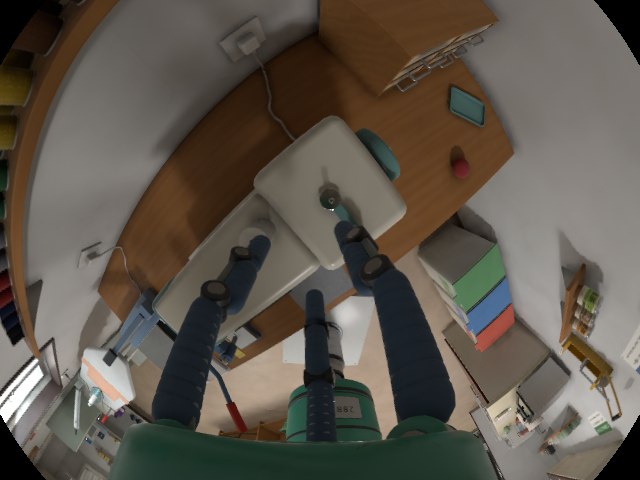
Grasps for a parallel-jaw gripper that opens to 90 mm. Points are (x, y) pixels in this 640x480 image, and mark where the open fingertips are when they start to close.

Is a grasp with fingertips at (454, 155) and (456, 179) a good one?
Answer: Yes

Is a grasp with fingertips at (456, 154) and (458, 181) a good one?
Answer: Yes

